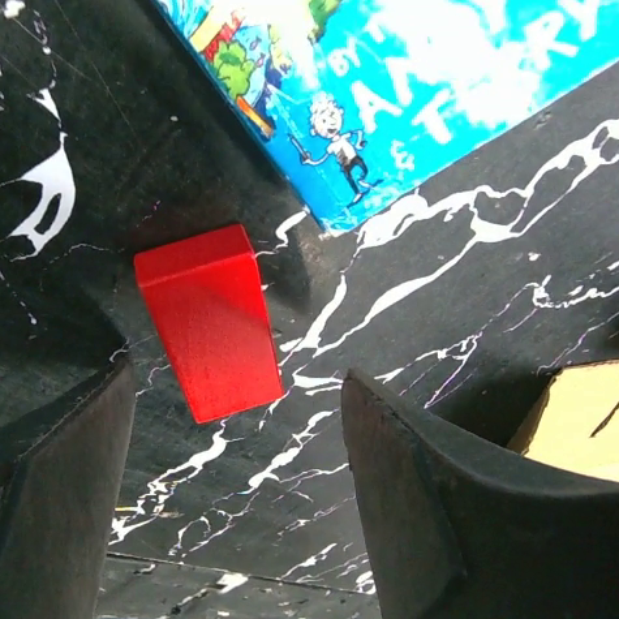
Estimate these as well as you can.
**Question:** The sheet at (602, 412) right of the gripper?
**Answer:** yes

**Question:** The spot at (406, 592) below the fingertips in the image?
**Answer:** Yes.

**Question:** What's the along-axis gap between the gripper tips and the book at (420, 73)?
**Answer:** Estimated 7 millimeters.

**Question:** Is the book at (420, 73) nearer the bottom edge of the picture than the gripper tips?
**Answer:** No.

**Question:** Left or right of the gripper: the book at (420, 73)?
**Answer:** Pretty sure it's right.

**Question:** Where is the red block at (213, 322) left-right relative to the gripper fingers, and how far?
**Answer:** Estimate: 5 millimeters left.

